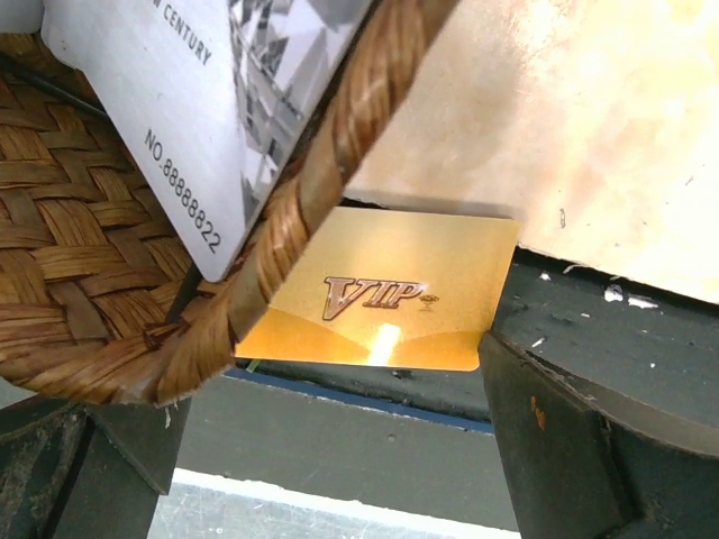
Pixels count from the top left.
From this vantage point, how far off is the spot at pixel (526, 297)?
Approximately 0.143 metres.
How far away from the viewer does the spot at pixel (664, 284) sit?
About 0.142 metres from the camera.
the depth at the spot at pixel (97, 220)?
Around 0.085 metres.
Please compute the straight-line distance between the spot at pixel (454, 513) and the spot at pixel (171, 37).
Close to 0.191 metres.
What is the range offset of the spot at pixel (454, 513) behind the spot at pixel (171, 37)?
Just about 0.126 metres.
Quick check: how far is the spot at pixel (376, 453) from the spot at pixel (97, 220)?
They're about 0.126 metres apart.
So how far away from us is the spot at pixel (376, 453) in this picture?
0.172 metres.
What is the direct line distance between the spot at pixel (526, 297) and the spot at pixel (664, 284)?
I get 0.040 metres.
